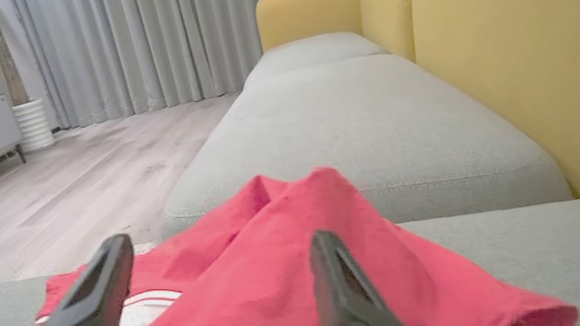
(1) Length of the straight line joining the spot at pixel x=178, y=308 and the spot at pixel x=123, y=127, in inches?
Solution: Approximately 130.0 inches
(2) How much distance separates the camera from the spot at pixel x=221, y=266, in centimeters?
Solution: Approximately 28.0 centimeters
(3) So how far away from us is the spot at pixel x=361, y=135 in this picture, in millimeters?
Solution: Approximately 700 millimeters
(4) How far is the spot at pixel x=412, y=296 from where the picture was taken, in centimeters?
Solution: Approximately 26.1 centimeters
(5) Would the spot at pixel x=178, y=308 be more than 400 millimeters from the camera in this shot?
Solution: No
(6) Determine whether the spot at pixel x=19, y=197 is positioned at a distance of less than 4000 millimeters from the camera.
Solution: Yes
